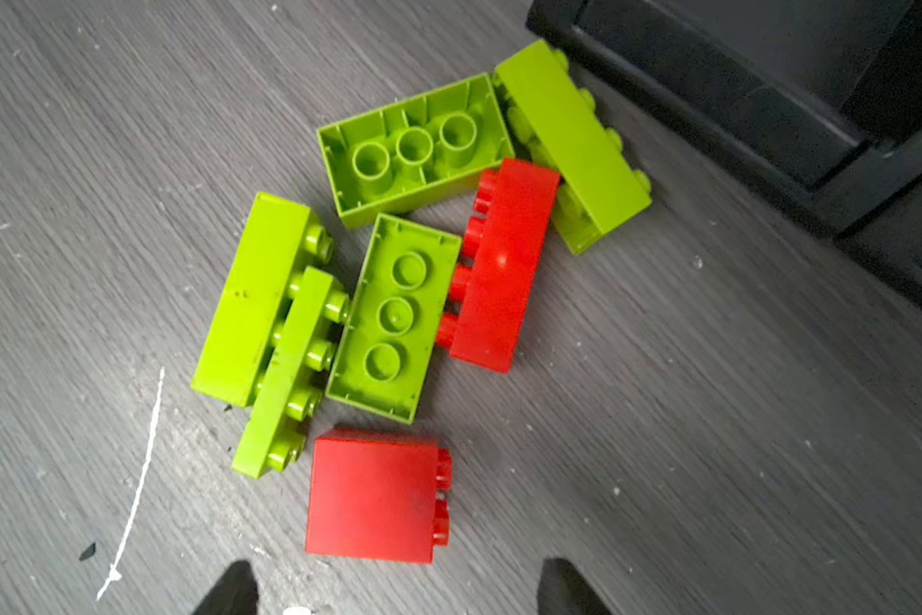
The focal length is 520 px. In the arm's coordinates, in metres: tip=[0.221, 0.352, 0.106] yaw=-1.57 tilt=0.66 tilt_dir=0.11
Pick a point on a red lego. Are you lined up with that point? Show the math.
Red lego: pixel (381, 479)
Spot straight below the gripper: (418, 508)
Offset right in the image ≈ -0.011 m
Offset up in the image ≈ 0.008 m
Image right, in the arm's axes = (cos(yaw), sin(yaw)) = (cos(-1.57), sin(-1.57)) = (0.001, -1.000)
Image up, in the arm's axes = (-sin(yaw), cos(yaw)) = (1.000, 0.001)
Move = offset right * image right + offset up * image up = -0.011 * (0.001, -1.000) + 0.008 * (1.000, 0.001) = (0.008, 0.011) m
Goal = tip + move = (0.221, 0.352) + (0.008, 0.011) = (0.229, 0.363) m
Length of the move = sqrt(0.008^2 + 0.011^2) = 0.014 m
Lined up (within 0.02 m)? 0.014 < 0.02, so yes
